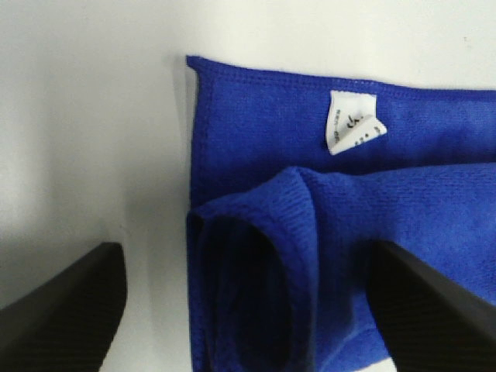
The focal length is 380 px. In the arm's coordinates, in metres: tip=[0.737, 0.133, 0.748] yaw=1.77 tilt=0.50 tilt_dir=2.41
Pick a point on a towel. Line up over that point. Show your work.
Towel: at (253, 265)
Going straight down, the gripper lands at: (246, 269)
Error right in the picture ≈ -0.001 m
Error up in the picture ≈ 0.004 m
Picture right, in the arm's axes = (cos(yaw), sin(yaw)) = (cos(1.77), sin(1.77)) = (-0.198, 0.980)
Picture up, in the arm's axes = (-sin(yaw), cos(yaw)) = (-0.980, -0.198)
Move = error right × picture right + error up × picture up = -0.001 × (-0.198, 0.980) + 0.004 × (-0.980, -0.198) = (-0.004, -0.002) m
New position = tip + move = (0.737, 0.133) + (-0.004, -0.002) = (0.733, 0.131) m
Length of the move = √((-0.004)² + (-0.002)²) = 0.004 m
Lined up before moving (within 0.02 m)? 0.004 < 0.02, so yes
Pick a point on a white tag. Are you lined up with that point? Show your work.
White tag: at (352, 133)
Going straight down, the gripper lands at: (246, 269)
Error right in the picture ≈ 0.040 m
Error up in the picture ≈ 0.044 m
Picture right, in the arm's axes = (cos(yaw), sin(yaw)) = (cos(1.77), sin(1.77)) = (-0.198, 0.980)
Picture up, in the arm's axes = (-sin(yaw), cos(yaw)) = (-0.980, -0.198)
Move = error right × picture right + error up × picture up = 0.040 × (-0.198, 0.980) + 0.044 × (-0.980, -0.198) = (-0.051, 0.030) m
New position = tip + move = (0.737, 0.133) + (-0.051, 0.030) = (0.686, 0.163) m
Length of the move = √((-0.051)² + 0.030²) = 0.059 m
Lined up (within 0.02 m)? 0.059 ≥ 0.02, so no
